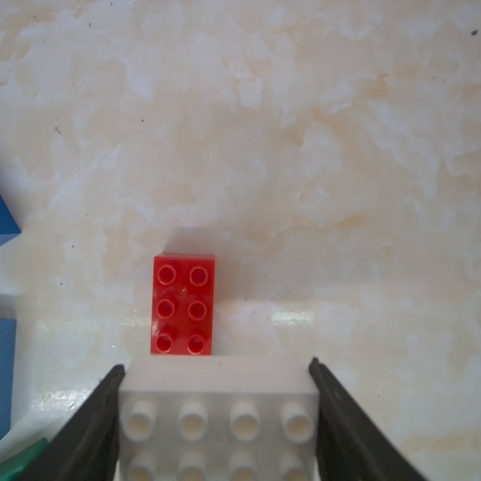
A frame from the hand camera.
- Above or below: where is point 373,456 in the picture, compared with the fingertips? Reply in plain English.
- Point 373,456 appears below the fingertips in the picture.
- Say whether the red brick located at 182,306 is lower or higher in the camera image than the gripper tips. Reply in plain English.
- The red brick located at 182,306 is higher in the camera image.
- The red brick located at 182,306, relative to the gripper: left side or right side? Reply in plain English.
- Left, that's it.
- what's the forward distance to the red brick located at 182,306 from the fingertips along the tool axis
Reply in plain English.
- 4.4 cm or so.
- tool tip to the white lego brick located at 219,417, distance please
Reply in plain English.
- 2.1 cm from the fingertips.
